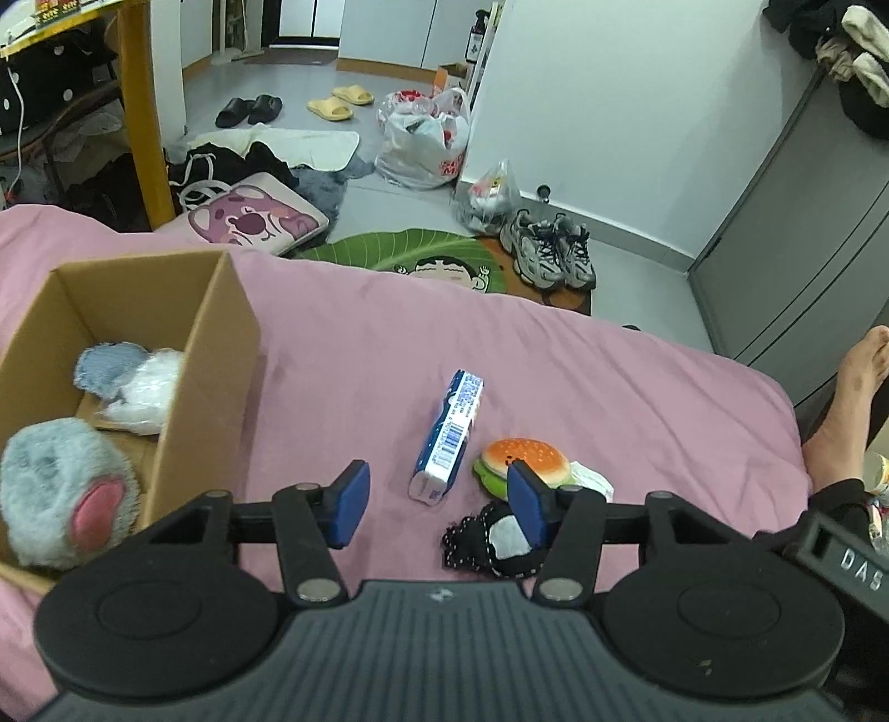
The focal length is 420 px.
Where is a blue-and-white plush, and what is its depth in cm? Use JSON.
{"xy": [131, 382], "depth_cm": 19.9}
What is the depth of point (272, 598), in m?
0.055
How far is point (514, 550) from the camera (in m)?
0.225
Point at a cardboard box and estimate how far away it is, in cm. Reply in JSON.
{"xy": [222, 355], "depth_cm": 20.0}
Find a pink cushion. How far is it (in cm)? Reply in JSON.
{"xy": [255, 219], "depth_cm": 86.9}
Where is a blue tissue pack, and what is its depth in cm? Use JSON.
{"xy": [447, 439], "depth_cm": 22.9}
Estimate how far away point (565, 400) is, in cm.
30.9
